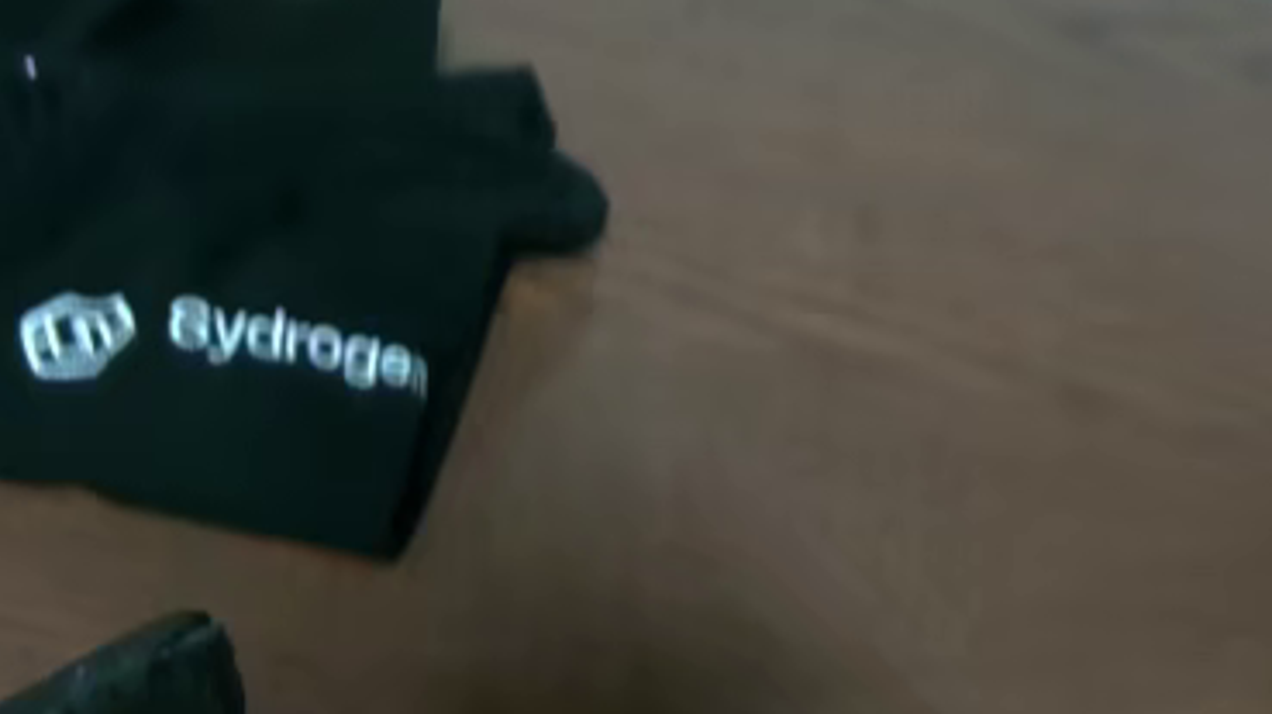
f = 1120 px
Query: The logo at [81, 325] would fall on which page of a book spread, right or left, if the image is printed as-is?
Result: Left.
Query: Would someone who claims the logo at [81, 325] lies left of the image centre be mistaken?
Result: No.
